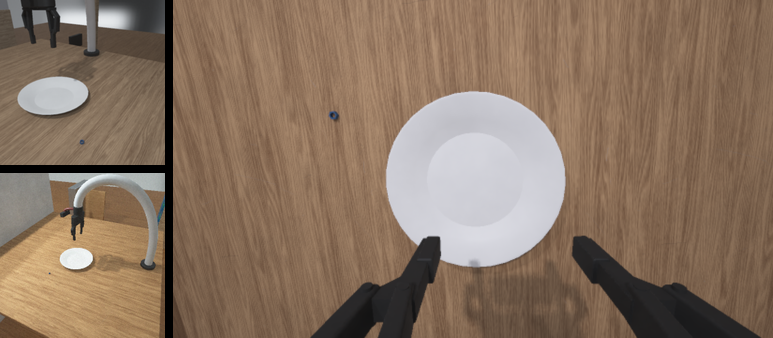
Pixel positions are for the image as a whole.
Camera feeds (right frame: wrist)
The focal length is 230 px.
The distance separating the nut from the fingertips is 28.5 centimetres.
